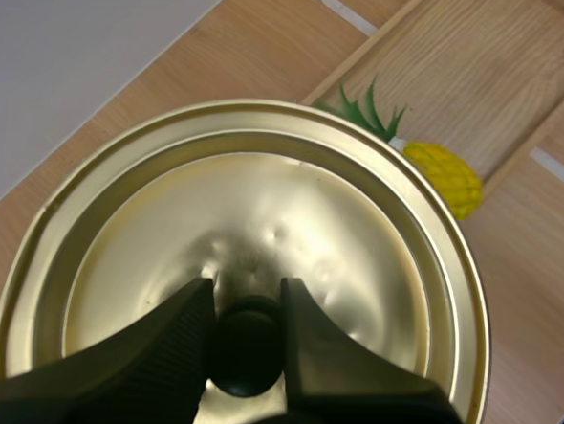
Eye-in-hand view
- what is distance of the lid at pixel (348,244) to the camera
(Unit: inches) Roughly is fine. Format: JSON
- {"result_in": 6}
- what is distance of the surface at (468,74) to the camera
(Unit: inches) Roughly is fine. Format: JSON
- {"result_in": 12}
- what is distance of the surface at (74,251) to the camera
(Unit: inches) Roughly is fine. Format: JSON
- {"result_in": 6}
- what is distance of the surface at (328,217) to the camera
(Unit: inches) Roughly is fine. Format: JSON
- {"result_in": 6}
